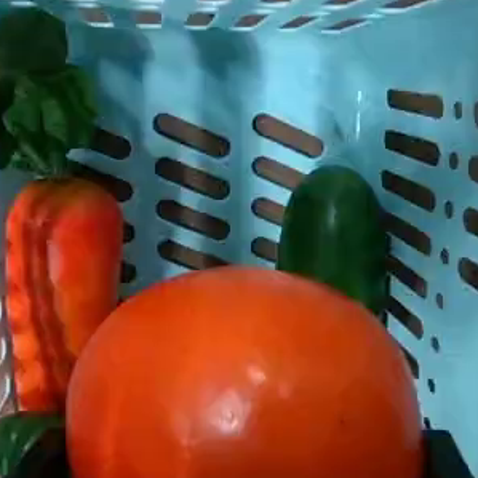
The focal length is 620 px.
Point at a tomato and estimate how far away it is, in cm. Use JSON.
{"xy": [245, 422], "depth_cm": 11.4}
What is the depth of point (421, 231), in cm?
23.0
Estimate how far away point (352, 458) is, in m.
0.118
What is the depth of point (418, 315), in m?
0.235
